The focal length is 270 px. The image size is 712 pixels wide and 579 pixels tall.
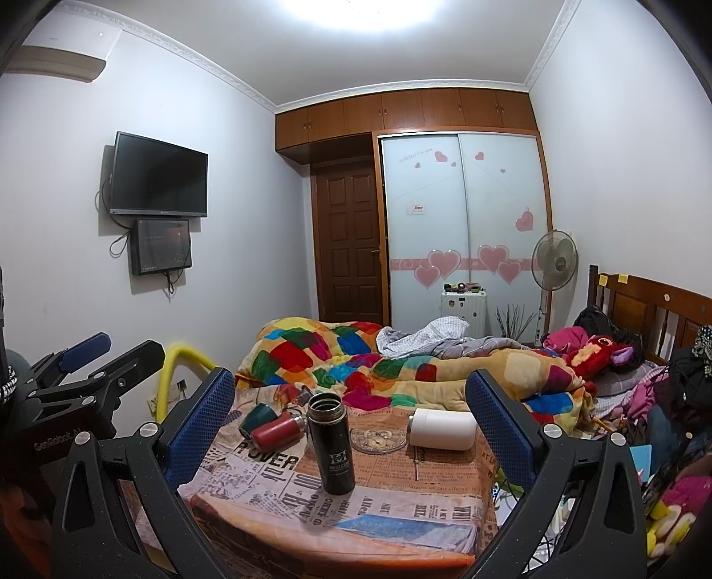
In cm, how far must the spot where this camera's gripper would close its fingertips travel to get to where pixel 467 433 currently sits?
45.5

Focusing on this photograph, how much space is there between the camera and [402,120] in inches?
81.21

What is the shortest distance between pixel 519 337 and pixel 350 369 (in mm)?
1758

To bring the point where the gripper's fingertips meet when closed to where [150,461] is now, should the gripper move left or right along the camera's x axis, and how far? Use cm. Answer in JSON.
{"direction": "left", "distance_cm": 6.2}

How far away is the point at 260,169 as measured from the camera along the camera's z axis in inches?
87.85

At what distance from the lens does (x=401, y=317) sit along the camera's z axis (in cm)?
242.3

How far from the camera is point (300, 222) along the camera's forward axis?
120.76 inches

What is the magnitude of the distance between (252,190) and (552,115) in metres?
2.61

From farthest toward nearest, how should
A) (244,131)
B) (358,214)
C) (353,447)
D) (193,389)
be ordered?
(358,214) > (244,131) > (193,389) > (353,447)

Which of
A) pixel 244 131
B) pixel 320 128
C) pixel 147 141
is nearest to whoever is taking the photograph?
pixel 147 141

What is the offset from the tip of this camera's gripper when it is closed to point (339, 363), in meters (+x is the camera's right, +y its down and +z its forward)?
(-0.039, 0.263, 1.053)

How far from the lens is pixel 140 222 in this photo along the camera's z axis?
106.3 centimetres

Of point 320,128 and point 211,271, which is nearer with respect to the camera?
point 211,271

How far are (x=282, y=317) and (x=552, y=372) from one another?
239.9cm

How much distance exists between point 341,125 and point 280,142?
0.65m

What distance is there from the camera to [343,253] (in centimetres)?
310.6

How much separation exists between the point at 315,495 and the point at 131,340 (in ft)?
4.12

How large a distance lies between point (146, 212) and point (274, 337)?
0.94 meters

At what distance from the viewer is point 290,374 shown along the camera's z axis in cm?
96.5

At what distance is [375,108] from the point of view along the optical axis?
6.888 feet

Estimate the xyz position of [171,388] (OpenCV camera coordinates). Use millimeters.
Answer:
(-1029, 548, 1300)

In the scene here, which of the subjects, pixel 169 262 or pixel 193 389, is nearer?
pixel 169 262

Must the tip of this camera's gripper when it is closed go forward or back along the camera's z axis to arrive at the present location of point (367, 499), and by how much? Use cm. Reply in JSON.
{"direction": "forward", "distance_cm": 26.0}

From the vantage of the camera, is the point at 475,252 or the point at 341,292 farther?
the point at 341,292

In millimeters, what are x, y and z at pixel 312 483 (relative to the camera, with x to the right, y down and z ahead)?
(-69, 361, 436)

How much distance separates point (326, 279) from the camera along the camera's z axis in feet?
10.60

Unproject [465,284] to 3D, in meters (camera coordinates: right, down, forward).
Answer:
(0.922, -0.077, 2.020)
